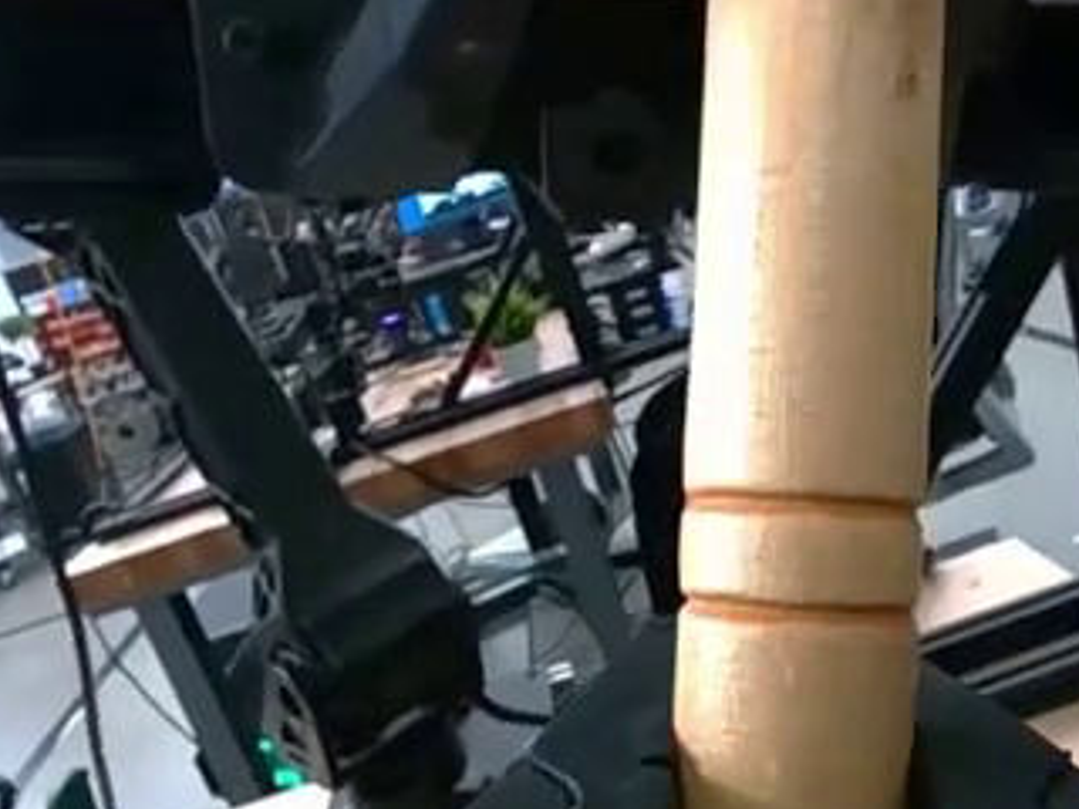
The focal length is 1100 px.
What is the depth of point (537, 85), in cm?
15.9
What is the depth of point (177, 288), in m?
0.45
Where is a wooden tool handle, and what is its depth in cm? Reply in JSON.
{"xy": [800, 392], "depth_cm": 7.5}
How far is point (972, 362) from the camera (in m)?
0.46
